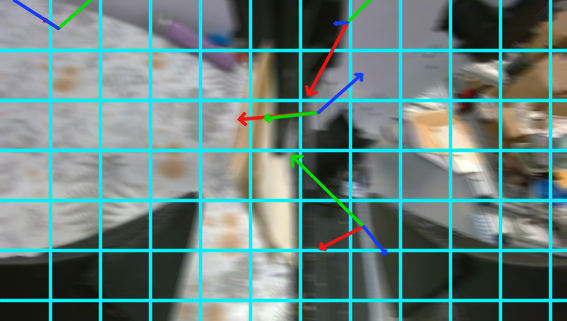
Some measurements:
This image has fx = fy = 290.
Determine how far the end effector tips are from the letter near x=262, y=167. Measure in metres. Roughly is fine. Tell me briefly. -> Around 0.04 metres to the letter near x=262, y=167.
